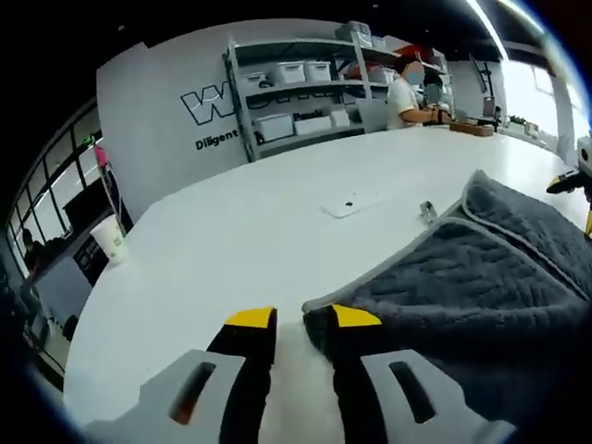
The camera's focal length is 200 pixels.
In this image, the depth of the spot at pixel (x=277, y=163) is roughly 0.6 m.
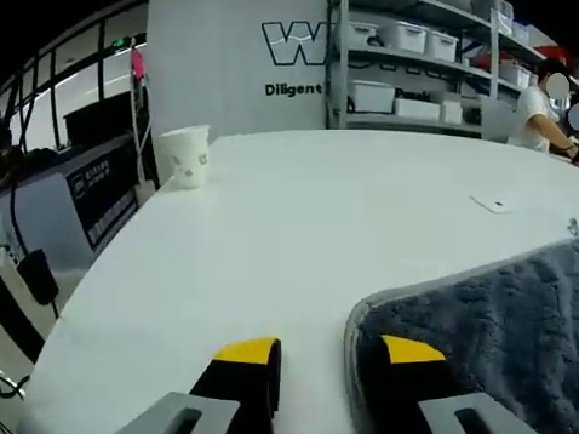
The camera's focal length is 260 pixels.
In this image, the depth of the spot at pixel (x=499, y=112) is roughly 1.2 m.
